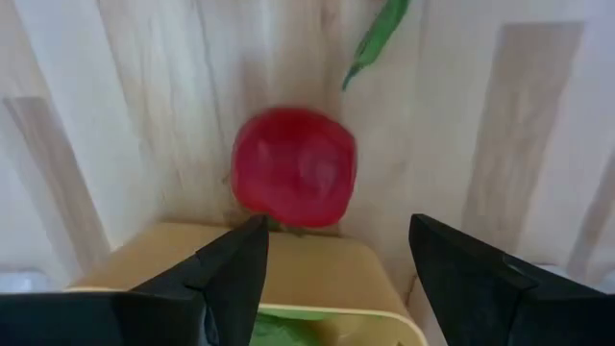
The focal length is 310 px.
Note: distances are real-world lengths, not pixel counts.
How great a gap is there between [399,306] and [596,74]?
178mm

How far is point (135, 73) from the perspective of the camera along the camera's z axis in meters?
0.182

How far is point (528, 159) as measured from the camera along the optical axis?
0.205 metres

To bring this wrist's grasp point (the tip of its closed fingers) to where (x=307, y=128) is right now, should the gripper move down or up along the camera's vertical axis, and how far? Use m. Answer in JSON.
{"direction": "up", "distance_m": 0.044}

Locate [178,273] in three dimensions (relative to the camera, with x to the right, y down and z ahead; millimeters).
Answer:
(-28, 21, 66)

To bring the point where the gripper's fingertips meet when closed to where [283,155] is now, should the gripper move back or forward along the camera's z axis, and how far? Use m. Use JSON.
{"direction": "forward", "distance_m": 0.048}

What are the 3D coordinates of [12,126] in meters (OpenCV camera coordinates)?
(-0.189, -0.032, 0.196)

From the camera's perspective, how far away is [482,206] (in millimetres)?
220

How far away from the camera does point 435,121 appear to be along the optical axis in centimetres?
19.4

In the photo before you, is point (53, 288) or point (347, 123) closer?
point (347, 123)

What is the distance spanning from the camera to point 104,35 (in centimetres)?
17.4

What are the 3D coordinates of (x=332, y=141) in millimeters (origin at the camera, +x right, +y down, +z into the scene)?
(11, -18, 162)

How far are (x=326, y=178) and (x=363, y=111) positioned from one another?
2.24 inches

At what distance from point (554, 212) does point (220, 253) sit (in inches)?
9.74

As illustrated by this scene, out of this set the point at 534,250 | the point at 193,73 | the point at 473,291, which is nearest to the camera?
the point at 473,291

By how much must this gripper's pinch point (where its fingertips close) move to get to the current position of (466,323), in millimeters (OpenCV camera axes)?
(28, 16, -35)

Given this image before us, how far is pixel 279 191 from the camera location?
0.163m

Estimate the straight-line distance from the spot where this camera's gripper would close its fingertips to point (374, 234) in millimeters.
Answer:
129

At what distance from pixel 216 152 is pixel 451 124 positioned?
0.151m

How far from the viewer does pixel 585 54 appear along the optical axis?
0.177m

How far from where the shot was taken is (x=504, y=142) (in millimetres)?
200

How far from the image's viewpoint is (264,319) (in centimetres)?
22.6

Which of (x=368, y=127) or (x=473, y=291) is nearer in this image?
(x=473, y=291)

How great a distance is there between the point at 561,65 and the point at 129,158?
0.273m

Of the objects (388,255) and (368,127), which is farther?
(388,255)

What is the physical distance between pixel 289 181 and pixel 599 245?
247 mm

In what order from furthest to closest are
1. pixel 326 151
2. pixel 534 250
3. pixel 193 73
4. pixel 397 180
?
pixel 534 250 → pixel 397 180 → pixel 193 73 → pixel 326 151
